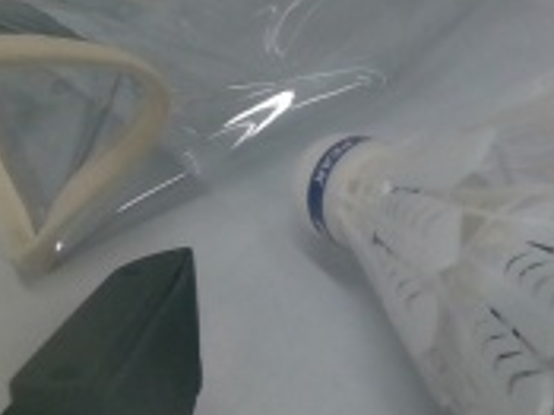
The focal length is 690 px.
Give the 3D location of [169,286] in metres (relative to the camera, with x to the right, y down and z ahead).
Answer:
(-0.014, 0.011, 0.095)

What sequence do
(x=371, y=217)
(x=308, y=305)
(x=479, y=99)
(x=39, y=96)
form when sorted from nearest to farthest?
(x=371, y=217) → (x=308, y=305) → (x=479, y=99) → (x=39, y=96)

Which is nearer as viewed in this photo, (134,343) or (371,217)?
(134,343)

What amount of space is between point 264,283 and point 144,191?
5.9 cm

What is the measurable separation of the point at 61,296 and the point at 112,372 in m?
0.13

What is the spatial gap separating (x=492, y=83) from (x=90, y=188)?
0.11 metres

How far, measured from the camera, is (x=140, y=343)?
0.08m

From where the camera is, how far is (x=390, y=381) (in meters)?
0.14

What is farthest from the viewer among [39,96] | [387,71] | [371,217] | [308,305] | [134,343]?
[39,96]

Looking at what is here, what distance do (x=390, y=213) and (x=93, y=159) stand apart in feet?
0.34

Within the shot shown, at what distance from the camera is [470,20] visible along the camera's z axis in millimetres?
205

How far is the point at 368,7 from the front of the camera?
0.23 metres

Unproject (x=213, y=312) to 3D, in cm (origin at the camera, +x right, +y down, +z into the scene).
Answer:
(-1.5, 2.6, 17.0)

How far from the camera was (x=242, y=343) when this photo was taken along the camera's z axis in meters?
0.16

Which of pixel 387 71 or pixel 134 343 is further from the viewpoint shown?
pixel 387 71

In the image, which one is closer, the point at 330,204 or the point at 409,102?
the point at 330,204

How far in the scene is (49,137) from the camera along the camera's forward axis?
245 mm

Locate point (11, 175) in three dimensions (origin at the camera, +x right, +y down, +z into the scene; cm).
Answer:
(-8.2, -0.9, 22.8)

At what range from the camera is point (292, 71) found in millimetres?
221

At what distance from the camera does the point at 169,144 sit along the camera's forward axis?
22.0cm

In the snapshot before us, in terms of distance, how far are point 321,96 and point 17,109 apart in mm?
120

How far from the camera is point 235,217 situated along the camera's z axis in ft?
0.62

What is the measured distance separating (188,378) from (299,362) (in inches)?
2.23
